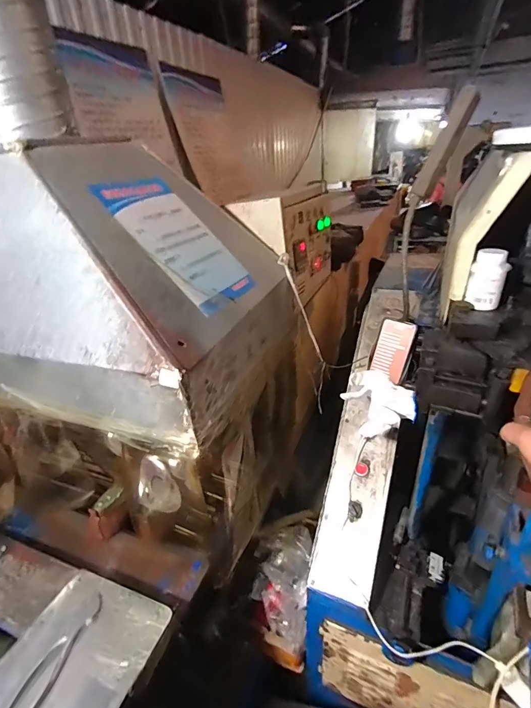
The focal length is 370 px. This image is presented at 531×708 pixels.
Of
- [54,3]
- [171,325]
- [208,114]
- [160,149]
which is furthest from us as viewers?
[208,114]

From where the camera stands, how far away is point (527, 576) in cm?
49.9

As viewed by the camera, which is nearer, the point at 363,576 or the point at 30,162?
the point at 30,162

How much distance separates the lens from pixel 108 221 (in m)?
0.603

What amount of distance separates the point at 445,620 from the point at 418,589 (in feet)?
0.465

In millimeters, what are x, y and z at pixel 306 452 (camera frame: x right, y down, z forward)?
(145, 361, 1357)

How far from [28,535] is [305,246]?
3.414 ft

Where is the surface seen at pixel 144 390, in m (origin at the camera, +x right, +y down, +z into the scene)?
(-0.189, 0.057, 0.566)

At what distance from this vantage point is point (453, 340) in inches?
25.45

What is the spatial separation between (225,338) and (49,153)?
0.408 metres

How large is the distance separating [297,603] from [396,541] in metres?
0.329

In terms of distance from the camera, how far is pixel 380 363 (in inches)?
33.25

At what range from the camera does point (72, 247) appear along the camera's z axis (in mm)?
560

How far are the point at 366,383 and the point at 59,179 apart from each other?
2.091ft

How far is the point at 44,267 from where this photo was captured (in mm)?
596

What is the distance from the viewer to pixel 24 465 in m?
0.878

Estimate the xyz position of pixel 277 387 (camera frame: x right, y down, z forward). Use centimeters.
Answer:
(2.8, 8.4, 91.1)

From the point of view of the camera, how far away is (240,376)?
70.8 centimetres

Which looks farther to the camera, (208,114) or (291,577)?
(208,114)

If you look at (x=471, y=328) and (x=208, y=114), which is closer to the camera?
(x=471, y=328)

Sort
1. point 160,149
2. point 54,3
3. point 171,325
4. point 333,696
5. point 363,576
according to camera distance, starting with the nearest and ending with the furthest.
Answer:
1. point 171,325
2. point 363,576
3. point 333,696
4. point 54,3
5. point 160,149

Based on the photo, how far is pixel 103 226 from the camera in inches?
23.21

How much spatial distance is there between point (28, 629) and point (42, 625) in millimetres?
24
